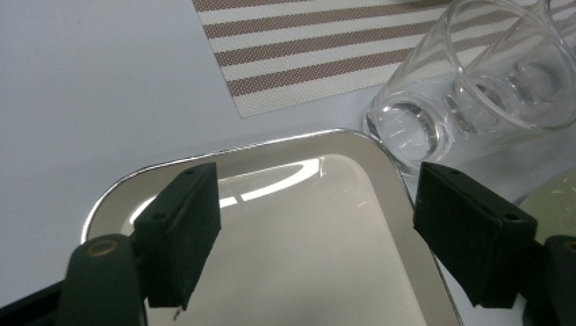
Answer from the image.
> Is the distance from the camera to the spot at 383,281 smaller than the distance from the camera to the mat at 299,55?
yes
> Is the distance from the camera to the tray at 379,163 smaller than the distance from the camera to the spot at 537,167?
yes
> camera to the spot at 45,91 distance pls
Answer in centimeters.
Somewhere near 15.4 cm.
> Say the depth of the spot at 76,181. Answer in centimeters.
Looks like 14.3 cm.
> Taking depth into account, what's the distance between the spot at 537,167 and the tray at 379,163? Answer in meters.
It's about 0.160 m.
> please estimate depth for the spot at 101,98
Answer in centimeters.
Maybe 16.0 cm.
